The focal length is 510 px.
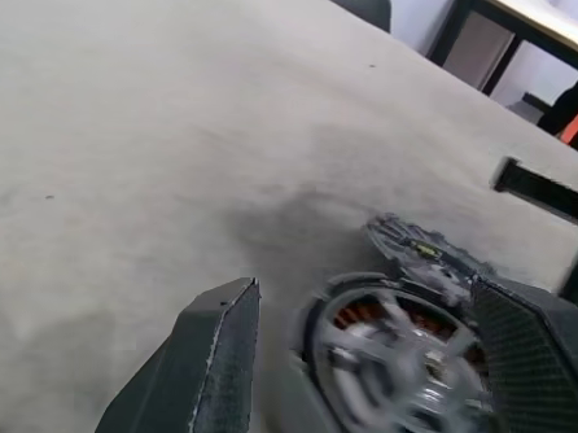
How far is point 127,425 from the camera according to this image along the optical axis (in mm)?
63

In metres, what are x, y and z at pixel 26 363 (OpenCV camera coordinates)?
(-0.072, 0.041, 0.142)

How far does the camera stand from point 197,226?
0.214 metres

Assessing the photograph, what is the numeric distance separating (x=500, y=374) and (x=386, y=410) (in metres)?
0.049

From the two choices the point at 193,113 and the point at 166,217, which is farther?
the point at 193,113

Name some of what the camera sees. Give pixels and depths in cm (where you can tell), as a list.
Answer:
- grey toothed lid [420, 250]: 20.3 cm
- spoked rotor [420, 377]

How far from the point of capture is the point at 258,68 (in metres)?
0.359

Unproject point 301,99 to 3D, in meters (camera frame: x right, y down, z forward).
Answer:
(0.009, -0.078, 0.346)

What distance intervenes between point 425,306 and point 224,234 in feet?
0.295

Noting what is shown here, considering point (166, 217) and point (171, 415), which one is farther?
point (166, 217)

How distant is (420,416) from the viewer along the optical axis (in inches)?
5.14

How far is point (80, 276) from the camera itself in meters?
0.175

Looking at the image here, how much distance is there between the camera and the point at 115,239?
0.193m

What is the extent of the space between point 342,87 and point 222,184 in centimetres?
18.2

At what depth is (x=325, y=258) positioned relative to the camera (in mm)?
226

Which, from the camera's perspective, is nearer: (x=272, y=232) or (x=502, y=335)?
(x=502, y=335)

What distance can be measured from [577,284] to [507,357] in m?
0.103

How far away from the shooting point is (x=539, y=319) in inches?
2.91
